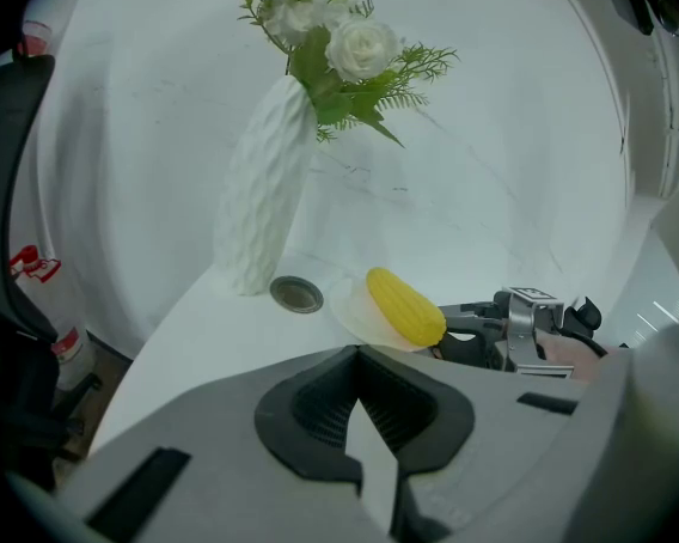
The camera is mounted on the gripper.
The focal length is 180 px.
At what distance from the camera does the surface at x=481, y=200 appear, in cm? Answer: 30.9
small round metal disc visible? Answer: yes
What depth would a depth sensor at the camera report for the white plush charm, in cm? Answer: no white plush charm in view
